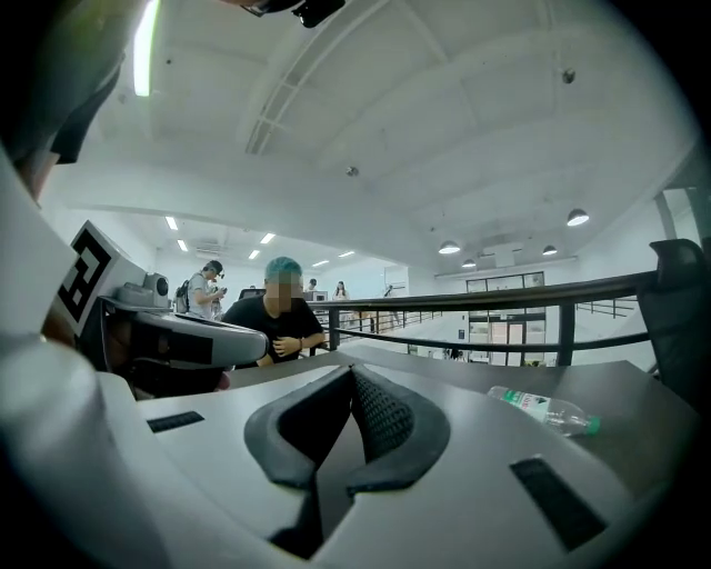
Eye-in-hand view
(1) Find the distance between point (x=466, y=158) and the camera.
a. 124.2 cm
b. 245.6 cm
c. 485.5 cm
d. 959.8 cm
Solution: b
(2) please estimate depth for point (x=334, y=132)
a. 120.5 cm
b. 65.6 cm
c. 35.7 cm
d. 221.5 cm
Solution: d
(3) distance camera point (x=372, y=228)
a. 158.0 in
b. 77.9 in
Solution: a
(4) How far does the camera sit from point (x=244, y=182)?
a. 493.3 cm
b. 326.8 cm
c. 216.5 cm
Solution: c
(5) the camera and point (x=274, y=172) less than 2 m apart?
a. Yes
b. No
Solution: b
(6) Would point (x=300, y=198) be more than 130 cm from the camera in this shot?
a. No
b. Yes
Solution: b
